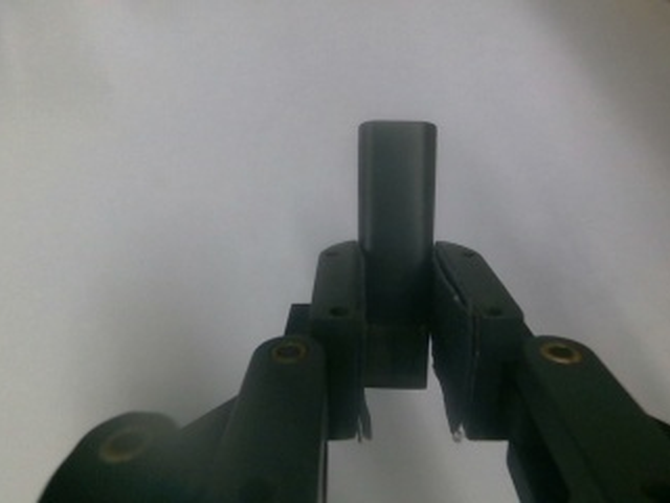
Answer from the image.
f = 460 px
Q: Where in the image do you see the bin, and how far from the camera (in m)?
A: I can't see the bin here.
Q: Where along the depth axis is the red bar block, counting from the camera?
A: I can't spot any red bar block.
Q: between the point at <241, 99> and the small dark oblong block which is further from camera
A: the point at <241, 99>
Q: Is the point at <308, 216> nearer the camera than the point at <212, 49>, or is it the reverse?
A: the point at <308, 216>
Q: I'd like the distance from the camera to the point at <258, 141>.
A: 0.203 m
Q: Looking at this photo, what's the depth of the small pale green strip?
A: This image doesn't seem to have a small pale green strip in it.
